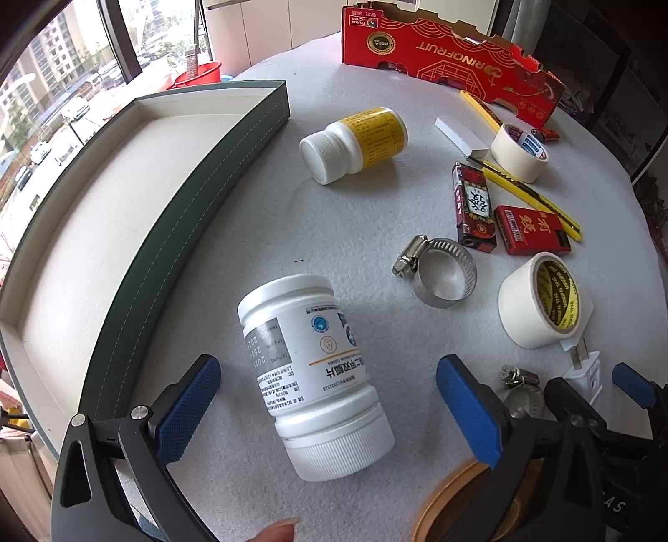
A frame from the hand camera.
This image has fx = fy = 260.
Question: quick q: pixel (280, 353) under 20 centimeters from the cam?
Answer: yes

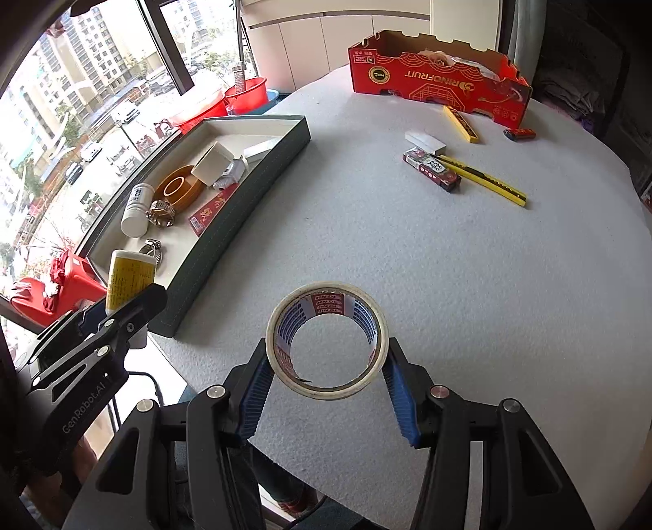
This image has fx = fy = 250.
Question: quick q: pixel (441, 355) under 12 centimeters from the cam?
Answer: no

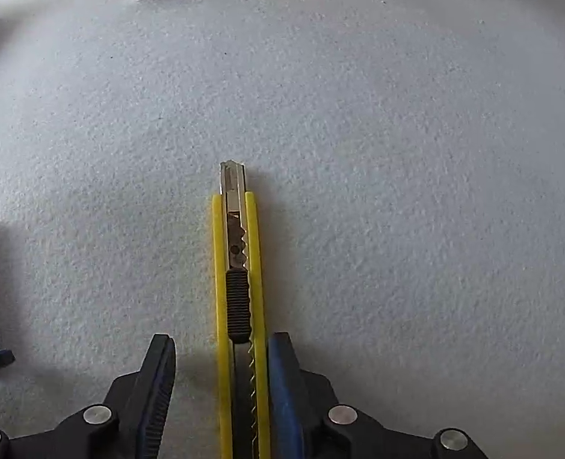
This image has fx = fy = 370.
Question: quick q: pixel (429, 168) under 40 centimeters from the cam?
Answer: yes

